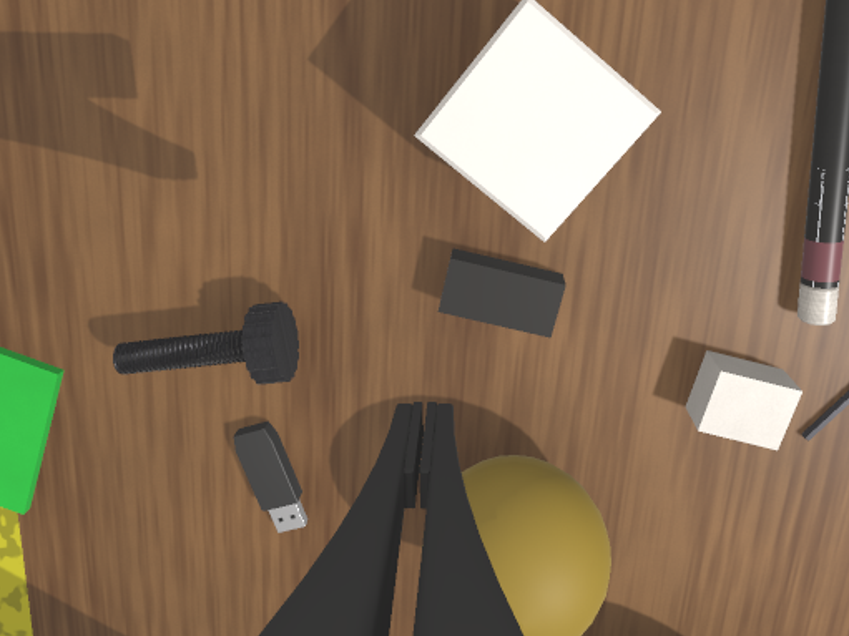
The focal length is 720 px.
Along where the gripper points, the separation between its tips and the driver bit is 9.5 cm.
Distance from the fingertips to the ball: 9.1 cm.
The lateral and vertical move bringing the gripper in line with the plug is 6.8 cm left and 8.5 cm down.
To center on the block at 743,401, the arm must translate right.
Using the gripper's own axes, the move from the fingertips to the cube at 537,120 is 2.8 cm right, 5.9 cm up and 5.8 cm forward.
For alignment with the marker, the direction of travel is right.
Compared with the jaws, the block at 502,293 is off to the right.
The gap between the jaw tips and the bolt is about 10.3 cm.
